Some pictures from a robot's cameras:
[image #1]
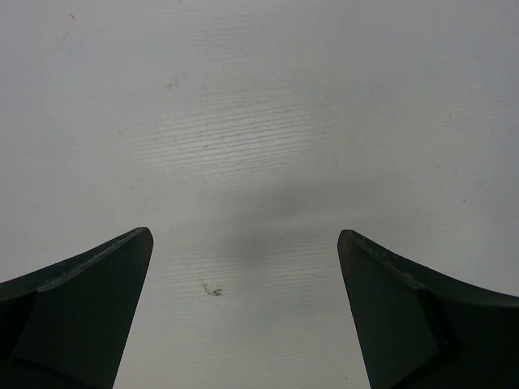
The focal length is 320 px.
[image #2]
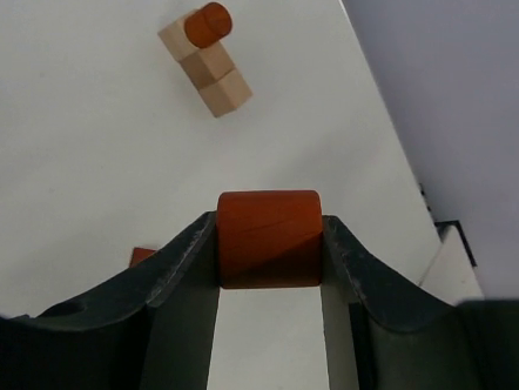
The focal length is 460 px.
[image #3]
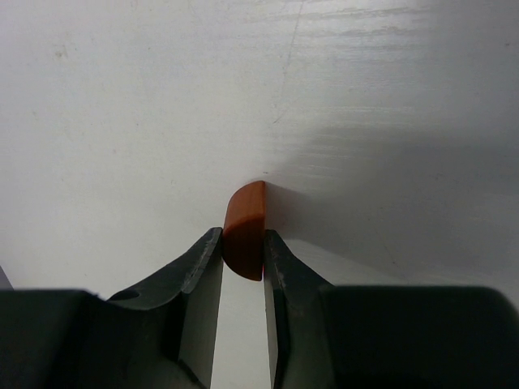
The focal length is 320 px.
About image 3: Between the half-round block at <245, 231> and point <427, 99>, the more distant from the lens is the half-round block at <245, 231>.
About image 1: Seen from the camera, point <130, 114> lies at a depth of 271 mm.
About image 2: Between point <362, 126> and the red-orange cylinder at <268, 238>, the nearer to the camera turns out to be the red-orange cylinder at <268, 238>.
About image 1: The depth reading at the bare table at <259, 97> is 269 mm.
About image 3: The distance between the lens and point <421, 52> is 97 mm.
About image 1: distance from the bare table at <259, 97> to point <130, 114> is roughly 111 mm
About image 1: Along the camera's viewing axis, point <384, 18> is 263 mm out.
